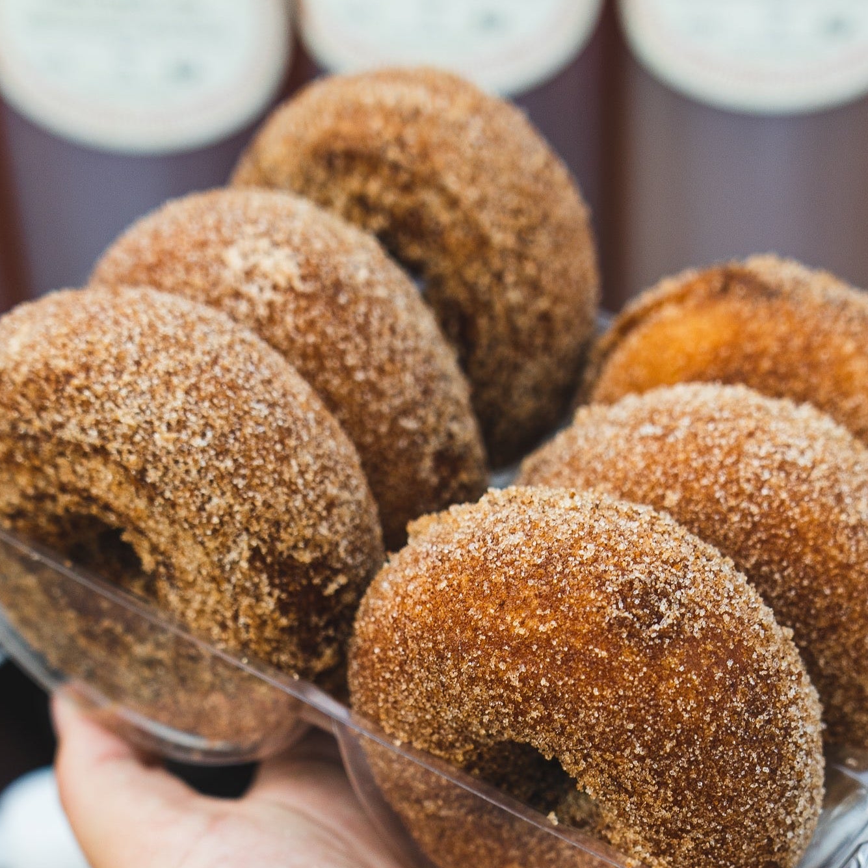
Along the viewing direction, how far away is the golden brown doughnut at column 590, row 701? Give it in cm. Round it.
30 cm.

